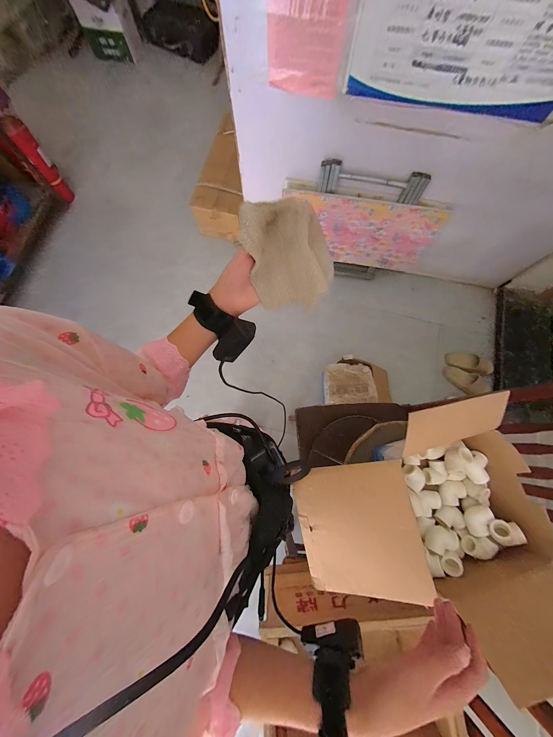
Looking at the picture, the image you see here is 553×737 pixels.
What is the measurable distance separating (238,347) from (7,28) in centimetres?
229.4

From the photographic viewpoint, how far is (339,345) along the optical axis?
4.279ft

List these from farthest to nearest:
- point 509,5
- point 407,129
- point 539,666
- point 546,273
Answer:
point 546,273
point 407,129
point 509,5
point 539,666

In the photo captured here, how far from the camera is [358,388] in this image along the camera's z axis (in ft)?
3.803

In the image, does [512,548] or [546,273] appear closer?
[512,548]

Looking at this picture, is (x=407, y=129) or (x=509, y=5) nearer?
(x=509, y=5)

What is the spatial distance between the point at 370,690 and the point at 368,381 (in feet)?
3.394

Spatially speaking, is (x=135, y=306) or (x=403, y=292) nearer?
(x=403, y=292)

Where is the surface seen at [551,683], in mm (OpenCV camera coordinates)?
(345, 396, 313)

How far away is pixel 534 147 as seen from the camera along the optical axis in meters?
0.761

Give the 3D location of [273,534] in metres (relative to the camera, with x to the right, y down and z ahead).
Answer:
(-0.004, 0.221, 0.333)

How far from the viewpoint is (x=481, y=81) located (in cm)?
64.0

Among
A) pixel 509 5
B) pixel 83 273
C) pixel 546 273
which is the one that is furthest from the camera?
pixel 83 273

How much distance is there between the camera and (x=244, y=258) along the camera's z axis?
30.5cm

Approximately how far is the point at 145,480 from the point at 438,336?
4.970ft

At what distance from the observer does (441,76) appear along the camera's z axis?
648 mm

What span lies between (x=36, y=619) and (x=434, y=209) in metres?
1.334

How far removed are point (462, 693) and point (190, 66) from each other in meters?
2.631

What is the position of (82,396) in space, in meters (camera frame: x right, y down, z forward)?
(-0.141, 0.020, 0.181)

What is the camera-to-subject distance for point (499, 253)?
114.3 cm

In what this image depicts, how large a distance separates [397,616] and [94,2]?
9.226 feet

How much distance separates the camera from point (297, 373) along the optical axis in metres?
1.287

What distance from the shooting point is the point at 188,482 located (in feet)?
0.699
